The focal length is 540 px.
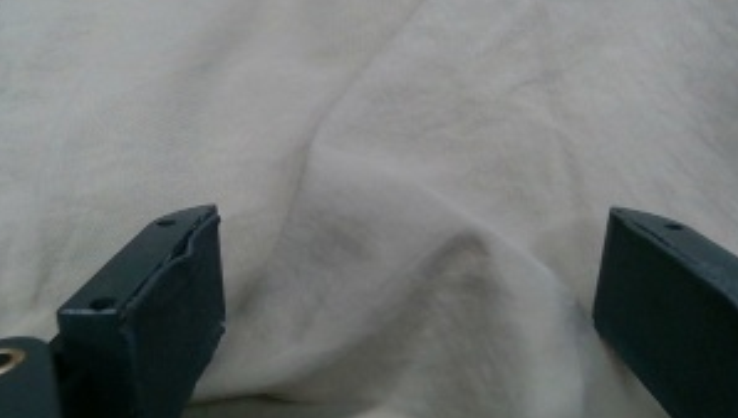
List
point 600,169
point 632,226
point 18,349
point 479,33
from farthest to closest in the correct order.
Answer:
point 479,33 → point 600,169 → point 632,226 → point 18,349

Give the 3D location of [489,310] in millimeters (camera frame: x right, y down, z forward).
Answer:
(20, 17, 91)

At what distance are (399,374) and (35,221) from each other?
0.08m

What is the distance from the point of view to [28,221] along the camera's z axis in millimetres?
113

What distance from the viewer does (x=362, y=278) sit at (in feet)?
0.30

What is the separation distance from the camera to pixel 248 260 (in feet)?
0.31

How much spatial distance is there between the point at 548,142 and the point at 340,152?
0.137ft

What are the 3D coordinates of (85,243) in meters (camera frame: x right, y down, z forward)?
(-0.059, 0.007, 0.110)

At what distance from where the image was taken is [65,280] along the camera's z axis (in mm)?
107

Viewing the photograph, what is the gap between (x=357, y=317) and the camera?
3.54 inches

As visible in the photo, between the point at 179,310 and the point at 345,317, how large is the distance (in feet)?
0.09

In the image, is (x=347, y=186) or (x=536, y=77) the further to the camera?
(x=536, y=77)

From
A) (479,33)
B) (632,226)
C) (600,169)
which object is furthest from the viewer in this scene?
(479,33)

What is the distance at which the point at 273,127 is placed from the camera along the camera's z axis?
0.12m

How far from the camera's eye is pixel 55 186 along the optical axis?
117mm

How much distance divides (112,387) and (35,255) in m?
0.06

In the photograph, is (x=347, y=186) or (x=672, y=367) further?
(x=347, y=186)

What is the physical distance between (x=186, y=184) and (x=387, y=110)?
0.04 metres

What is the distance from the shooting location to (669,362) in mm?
76

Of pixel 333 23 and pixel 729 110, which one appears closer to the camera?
pixel 729 110

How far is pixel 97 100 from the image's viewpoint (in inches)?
4.98

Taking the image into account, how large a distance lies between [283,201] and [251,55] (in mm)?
54

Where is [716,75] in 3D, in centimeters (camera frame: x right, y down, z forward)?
(8.2, -3.2, 12.9)
